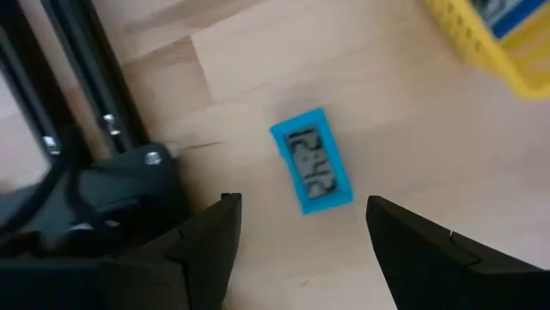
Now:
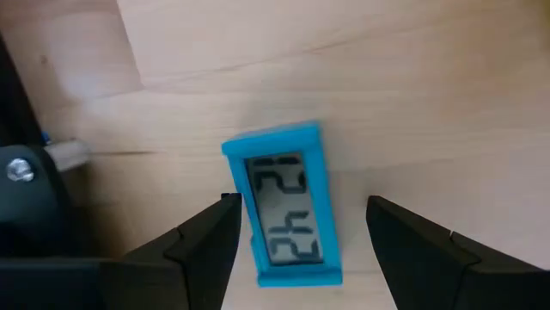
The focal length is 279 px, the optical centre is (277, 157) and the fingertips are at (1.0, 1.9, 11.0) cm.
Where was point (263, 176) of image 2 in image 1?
[295, 144]
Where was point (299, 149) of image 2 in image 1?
[314, 124]
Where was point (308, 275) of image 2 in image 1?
[332, 200]
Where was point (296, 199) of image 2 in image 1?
[318, 153]
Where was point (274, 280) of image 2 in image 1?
[312, 207]
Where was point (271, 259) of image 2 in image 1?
[309, 195]
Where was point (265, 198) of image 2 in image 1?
[299, 157]
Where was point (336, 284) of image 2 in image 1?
[349, 201]
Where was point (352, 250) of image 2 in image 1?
[357, 178]
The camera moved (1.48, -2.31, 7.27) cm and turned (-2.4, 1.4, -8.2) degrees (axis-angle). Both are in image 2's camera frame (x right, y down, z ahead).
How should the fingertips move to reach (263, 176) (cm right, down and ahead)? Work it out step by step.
Same point in image 1: (295, 144)
Lens distortion: small
With the camera's turn undone = (295, 144) rotated by (2.4, -1.4, 8.2) degrees = (291, 135)
Parallax in y = 135 - 176 = -41 px
Pixels from centre = 135 - 157 = -22 px
Depth = (focal length × move down - pixels from centre × move ahead) / parallax = (279 × (-2.31) - (-22) × 7.27) / (-41) = (-644.49 - (-159.94)) / (-41) = -484.55 / (-41) = 11.8 cm
Right of the camera = (x - centre x) × depth / focal length = (263 - 277) × 11.8 / 279 = -0.6 cm
Down from the camera = (y - centre y) × depth / focal length = (176 - 157) × 11.8 / 279 = 0.8 cm
From the fingertips = (right, down, depth) - fingertips = (-0.6, 0.8, 11.8) - (1.0, 1.9, 11.0) = (-1.6, -1.1, 0.8) cm
If I closed now, would that point be between the fingertips? maybe
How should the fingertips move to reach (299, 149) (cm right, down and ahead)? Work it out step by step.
Same point in image 1: (314, 124)
Lens distortion: small
With the camera's turn undone = (314, 124) rotated by (2.4, -1.4, 8.2) degrees = (312, 117)
Parallax in y = 117 - 149 = -32 px
Pixels from centre = 117 - 157 = -40 px
Depth = (focal length × move down - pixels from centre × move ahead) / parallax = (279 × (-2.31) - (-40) × 7.27) / (-32) = (-644.49 - (-290.8)) / (-32) = -353.69 / (-32) = 11.1 cm
Right of the camera = (x - centre x) × depth / focal length = (299 - 277) × 11.1 / 279 = 0.9 cm
Down from the camera = (y - centre y) × depth / focal length = (149 - 157) × 11.1 / 279 = -0.3 cm
From the fingertips = (right, down, depth) - fingertips = (0.9, -0.3, 11.1) - (1.0, 1.9, 11.0) = (-0.1, -2.2, 0.1) cm
If I closed now, would that point be between the fingertips? no
